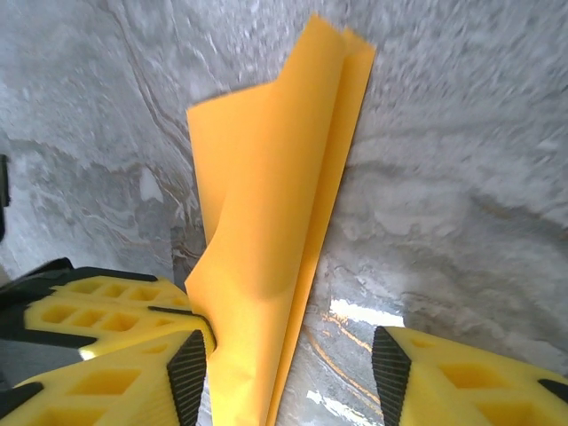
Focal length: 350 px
Operator: Is the gap between the camera and the paper at (267,223) smaller than 6 cm? (Y/N)
Robot: N.
Operator: Which object has the greater depth, the spot at pixel (209,282) or the spot at pixel (388,411)?
Robot: The spot at pixel (209,282).
Operator: Judging by depth only, is the spot at pixel (40,45) nearer to the viewer than the spot at pixel (35,220)? (Y/N)
Robot: Y.
Operator: Need depth of the spot at pixel (173,351) from the camera. Give it in cm.
Robot: 7.6 cm.
Operator: Please verify whether the lens is less than 10 cm from the spot at pixel (392,329). (Y/N)
Robot: Y.
Operator: how far is the paper at (267,223) from the spot at pixel (385,353) in real life
Give it in cm.
Robot: 4.6 cm.
Operator: dist the spot at pixel (388,411) to the spot at pixel (35,220)? Give it in cm.
Robot: 36.0 cm.
Operator: How far into the scene is the spot at pixel (385,353), counting from the camera? Give it in cm.
Robot: 8.5 cm.
